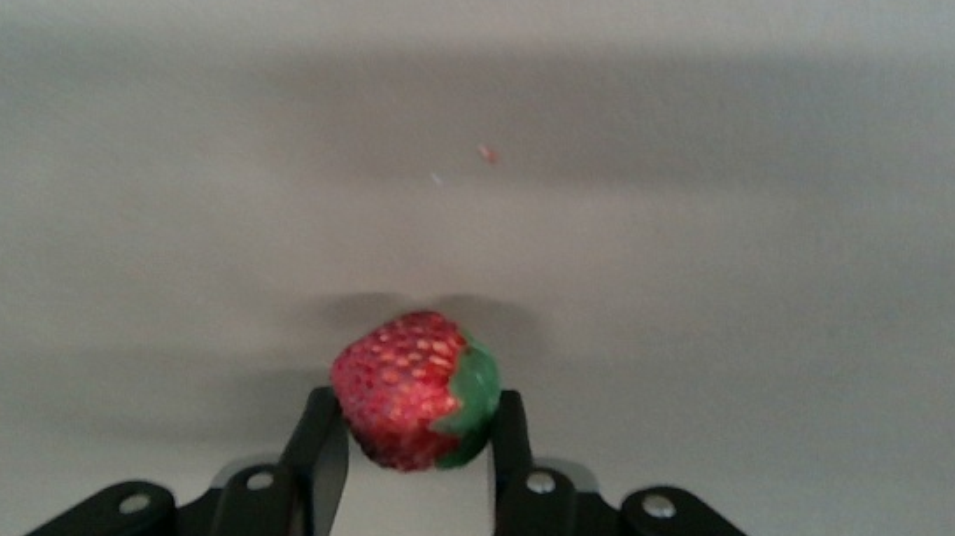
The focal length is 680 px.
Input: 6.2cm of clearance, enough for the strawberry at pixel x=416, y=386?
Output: yep
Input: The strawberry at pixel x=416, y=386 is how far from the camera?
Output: about 13.6cm
